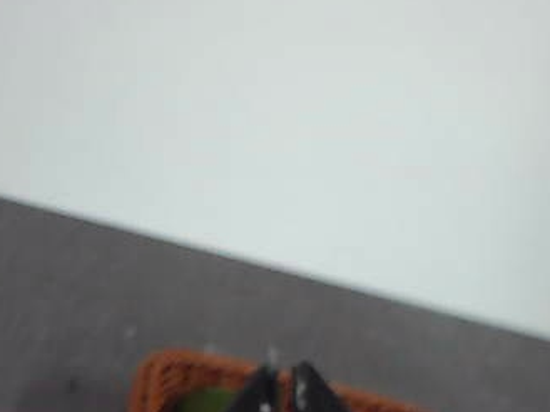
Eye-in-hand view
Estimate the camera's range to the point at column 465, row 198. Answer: 0.78 metres
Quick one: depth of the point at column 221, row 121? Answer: 0.74 metres
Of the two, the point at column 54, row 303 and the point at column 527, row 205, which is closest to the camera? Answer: The point at column 54, row 303
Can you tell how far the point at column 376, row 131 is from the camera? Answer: 0.75 metres
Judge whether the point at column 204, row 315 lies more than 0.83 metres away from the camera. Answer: No
